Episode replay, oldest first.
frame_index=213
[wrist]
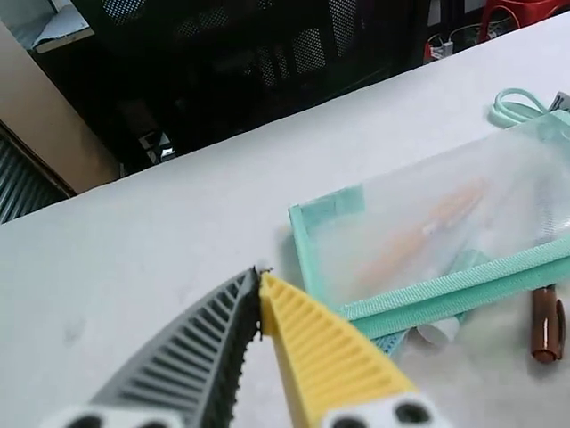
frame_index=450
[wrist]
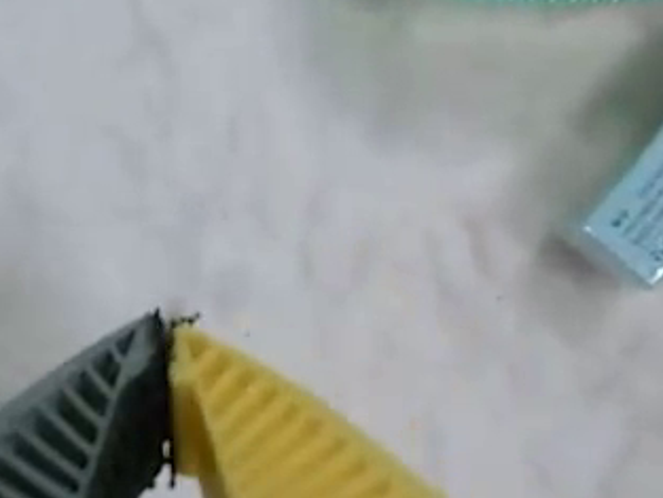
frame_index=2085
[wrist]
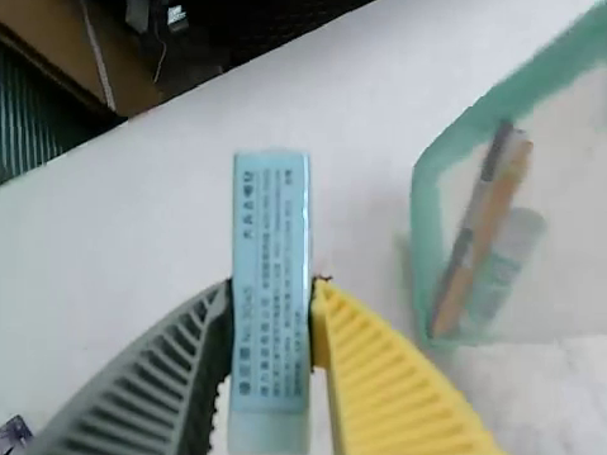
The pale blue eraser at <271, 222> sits 0.132m from the camera.
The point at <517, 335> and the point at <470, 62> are 0.239m apart.
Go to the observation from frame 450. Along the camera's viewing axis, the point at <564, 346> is 0.170m out.
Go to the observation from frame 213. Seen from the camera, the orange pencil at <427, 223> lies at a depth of 0.293m.
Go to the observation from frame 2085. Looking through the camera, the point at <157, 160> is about 0.516m away.
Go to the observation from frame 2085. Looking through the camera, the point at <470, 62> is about 0.478m away.
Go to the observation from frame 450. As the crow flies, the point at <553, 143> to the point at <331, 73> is 0.041m.
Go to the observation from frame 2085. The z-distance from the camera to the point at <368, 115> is 0.481m.
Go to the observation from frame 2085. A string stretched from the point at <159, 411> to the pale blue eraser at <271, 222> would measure 0.052m.
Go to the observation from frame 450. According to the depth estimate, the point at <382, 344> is 0.169m from the camera.
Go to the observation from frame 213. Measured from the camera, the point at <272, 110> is 0.630m away.
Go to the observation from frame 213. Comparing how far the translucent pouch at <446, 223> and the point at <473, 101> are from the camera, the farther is the point at <473, 101>.
